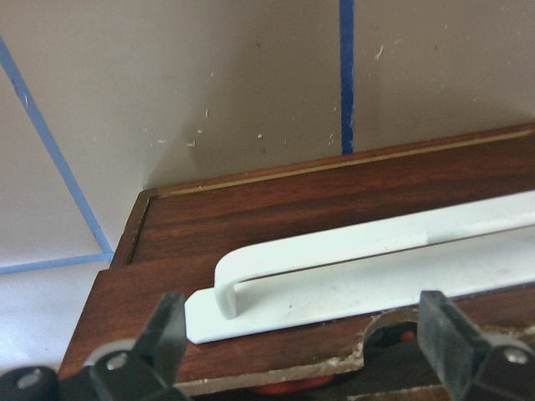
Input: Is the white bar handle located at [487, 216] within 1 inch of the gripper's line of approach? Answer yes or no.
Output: no
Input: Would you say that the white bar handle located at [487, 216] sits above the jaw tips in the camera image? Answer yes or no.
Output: Yes.
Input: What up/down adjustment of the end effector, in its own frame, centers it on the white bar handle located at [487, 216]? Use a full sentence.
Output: The gripper's vertical error to the white bar handle located at [487, 216], expressed in its own frame, is 1.2 inches up.
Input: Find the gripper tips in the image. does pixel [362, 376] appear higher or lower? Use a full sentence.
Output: Pixel [362, 376] is lower in the image.
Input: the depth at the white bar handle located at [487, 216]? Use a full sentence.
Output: The distance between the camera and the white bar handle located at [487, 216] comes out to 6.5 inches.
